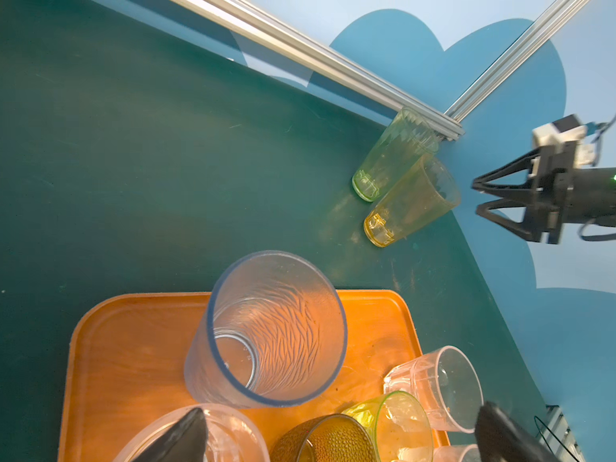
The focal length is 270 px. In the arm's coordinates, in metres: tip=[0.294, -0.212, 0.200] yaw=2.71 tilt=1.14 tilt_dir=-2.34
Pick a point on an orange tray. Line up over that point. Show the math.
Orange tray: at (133, 337)
Spot straight below the gripper: (245, 431)
Offset right in the picture ≈ -0.074 m
Offset up in the picture ≈ 0.064 m
Picture right, in the arm's axes = (cos(yaw), sin(yaw)) = (cos(2.71), sin(2.71)) = (-0.908, 0.418)
Picture up, in the arm's axes = (-sin(yaw), cos(yaw)) = (-0.418, -0.908)
Move = offset right · picture right + offset up · picture up = -0.074 · (-0.908, 0.418) + 0.064 · (-0.418, -0.908) = (0.040, -0.089) m
New position = tip + move = (0.294, -0.212) + (0.040, -0.089) = (0.334, -0.301) m
Distance to move = √(0.040² + (-0.089)²) = 0.098 m
Already lined up (within 0.02 m)? 0.098 ≥ 0.02, so no
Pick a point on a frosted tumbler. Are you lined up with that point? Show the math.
Frosted tumbler: at (268, 349)
Spot straight below the gripper: (245, 431)
Offset right in the picture ≈ 0.028 m
Offset up in the picture ≈ 0.064 m
Picture right, in the arm's axes = (cos(yaw), sin(yaw)) = (cos(2.71), sin(2.71)) = (-0.908, 0.418)
Picture up, in the arm's axes = (-sin(yaw), cos(yaw)) = (-0.418, -0.908)
Move = offset right · picture right + offset up · picture up = 0.028 · (-0.908, 0.418) + 0.064 · (-0.418, -0.908) = (-0.052, -0.046) m
New position = tip + move = (0.294, -0.212) + (-0.052, -0.046) = (0.242, -0.258) m
Distance to move = √((-0.052)² + (-0.046)²) = 0.069 m
Lined up (within 0.02 m)? 0.069 ≥ 0.02, so no
